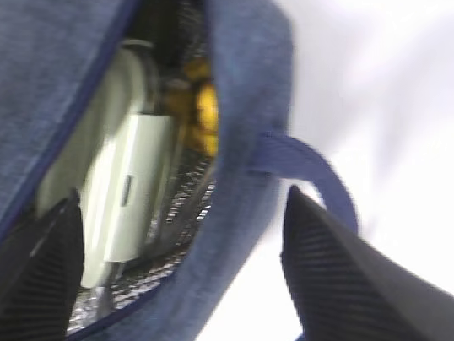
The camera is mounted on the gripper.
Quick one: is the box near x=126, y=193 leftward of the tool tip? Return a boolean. True
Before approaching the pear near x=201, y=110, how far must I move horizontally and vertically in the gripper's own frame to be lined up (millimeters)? It's 15 mm right and 21 mm down in the gripper's frame.
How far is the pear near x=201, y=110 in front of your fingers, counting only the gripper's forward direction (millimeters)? Roughly 147 mm.
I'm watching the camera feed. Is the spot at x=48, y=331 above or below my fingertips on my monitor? In the shot, the spot at x=48, y=331 is below the fingertips.
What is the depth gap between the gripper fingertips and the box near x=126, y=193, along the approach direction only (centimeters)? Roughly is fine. The box near x=126, y=193: 9 cm.
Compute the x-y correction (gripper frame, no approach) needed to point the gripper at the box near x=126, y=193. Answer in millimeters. The alignment correction needed for the box near x=126, y=193 in the gripper frame is 29 mm left and 49 mm down.
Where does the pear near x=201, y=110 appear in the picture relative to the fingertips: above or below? The pear near x=201, y=110 appears above the fingertips in the picture.
